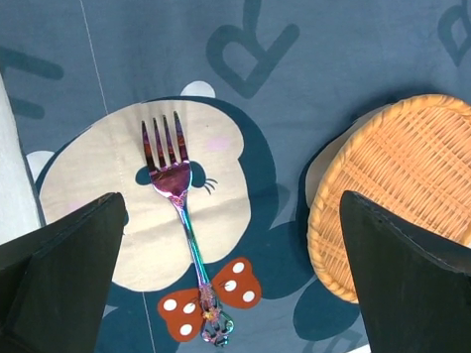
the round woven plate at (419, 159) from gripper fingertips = 21.8 cm.
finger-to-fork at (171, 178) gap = 10.6 cm.
